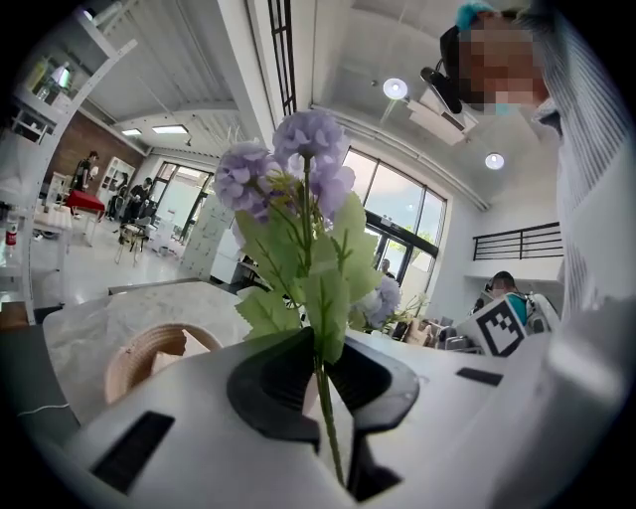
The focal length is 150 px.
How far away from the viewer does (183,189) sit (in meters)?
3.35

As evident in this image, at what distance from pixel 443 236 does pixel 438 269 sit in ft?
3.54

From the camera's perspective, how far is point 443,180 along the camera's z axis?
3.58 m

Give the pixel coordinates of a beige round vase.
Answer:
(138, 353)

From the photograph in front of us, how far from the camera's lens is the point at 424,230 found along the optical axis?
12.672 ft

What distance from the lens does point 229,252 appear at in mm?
2654

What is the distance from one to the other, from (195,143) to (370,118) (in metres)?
4.58

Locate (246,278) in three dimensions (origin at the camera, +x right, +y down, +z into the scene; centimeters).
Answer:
(-155.0, 53.0, 309.9)

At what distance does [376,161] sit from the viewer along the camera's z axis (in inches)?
150.99

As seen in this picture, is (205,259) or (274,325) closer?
(274,325)

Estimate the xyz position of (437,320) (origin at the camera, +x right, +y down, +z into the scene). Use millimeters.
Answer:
(3335, 1830, 3314)

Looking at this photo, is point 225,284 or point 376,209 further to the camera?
point 376,209

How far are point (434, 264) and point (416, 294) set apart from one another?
1.05 metres

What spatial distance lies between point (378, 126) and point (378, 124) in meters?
0.09

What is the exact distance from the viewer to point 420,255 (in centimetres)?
382.9

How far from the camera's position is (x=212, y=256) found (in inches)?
106.54

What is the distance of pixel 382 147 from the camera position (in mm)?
3489
